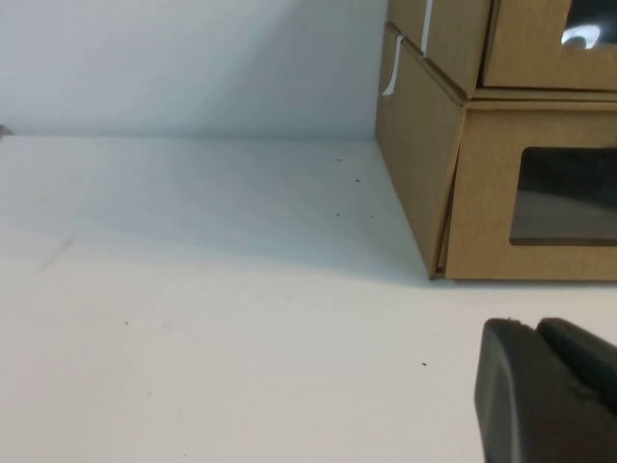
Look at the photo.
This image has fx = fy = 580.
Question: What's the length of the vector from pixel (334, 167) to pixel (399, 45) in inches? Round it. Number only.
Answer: 6

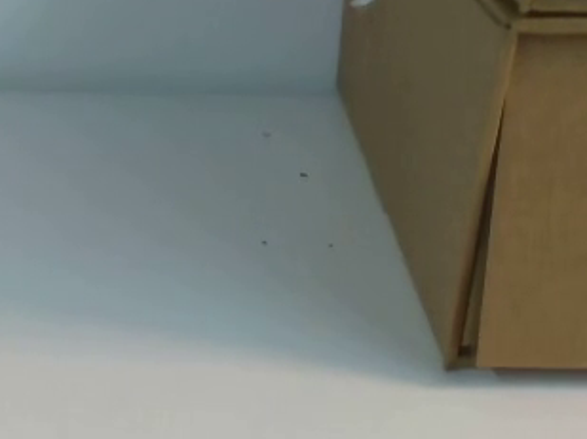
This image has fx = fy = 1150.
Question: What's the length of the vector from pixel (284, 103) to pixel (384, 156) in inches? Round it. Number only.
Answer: 6

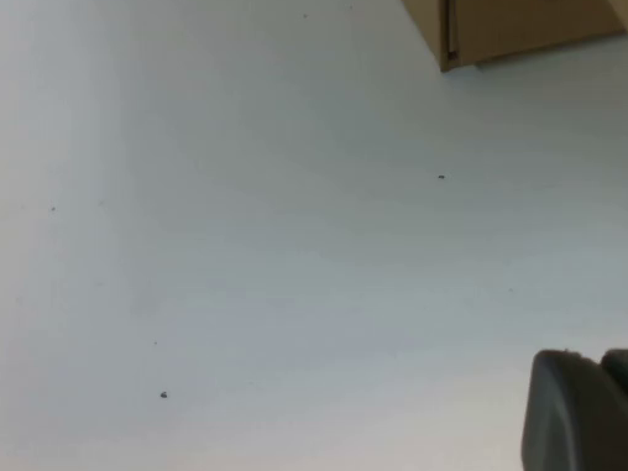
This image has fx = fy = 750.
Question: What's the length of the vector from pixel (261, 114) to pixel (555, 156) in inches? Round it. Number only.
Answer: 7

